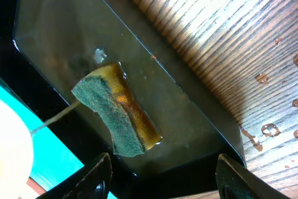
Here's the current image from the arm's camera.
Operator: Tell me the gap between the fingertips and the green-and-yellow sponge located at (117, 111). In millimeters, please.
Robot: 89 millimeters
Operator: Need the left-right offset of the black tray located at (203, 130) wrt the fingertips. In millimeters, please.
Robot: 38 millimeters right
Operator: how far do I still have to push forward to be even with the black tray located at (203, 130)
In millimeters, please.
Robot: 70 millimeters
